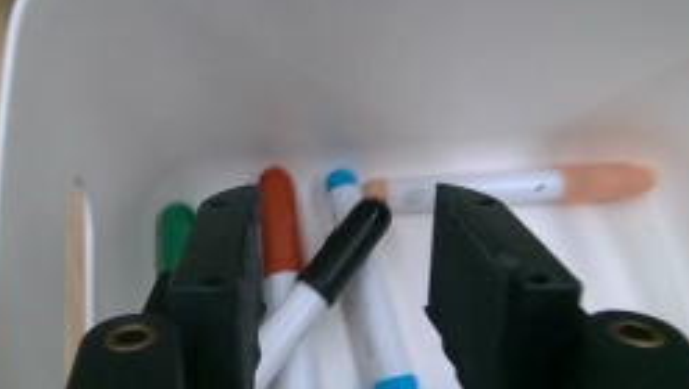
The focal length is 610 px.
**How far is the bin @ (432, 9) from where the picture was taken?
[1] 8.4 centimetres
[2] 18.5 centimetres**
[2]

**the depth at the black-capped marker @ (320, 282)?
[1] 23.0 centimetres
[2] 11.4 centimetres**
[1]

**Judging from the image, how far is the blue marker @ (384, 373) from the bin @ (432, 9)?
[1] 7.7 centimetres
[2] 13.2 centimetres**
[2]

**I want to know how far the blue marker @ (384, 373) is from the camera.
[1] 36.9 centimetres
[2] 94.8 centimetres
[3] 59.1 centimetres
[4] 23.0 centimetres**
[4]

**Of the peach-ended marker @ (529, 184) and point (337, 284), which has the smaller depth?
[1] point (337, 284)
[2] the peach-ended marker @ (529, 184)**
[1]

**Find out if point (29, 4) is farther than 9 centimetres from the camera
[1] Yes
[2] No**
[1]

